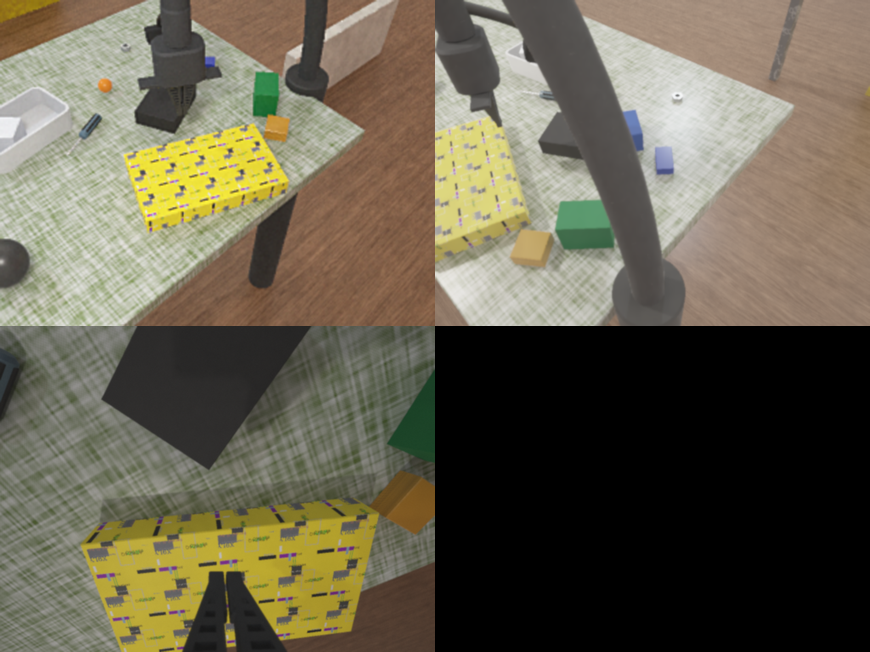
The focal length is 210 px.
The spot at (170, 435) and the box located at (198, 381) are 1.5 inches apart.
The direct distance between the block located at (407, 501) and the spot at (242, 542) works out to 5.8 inches.
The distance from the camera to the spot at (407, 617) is 62.8 inches.
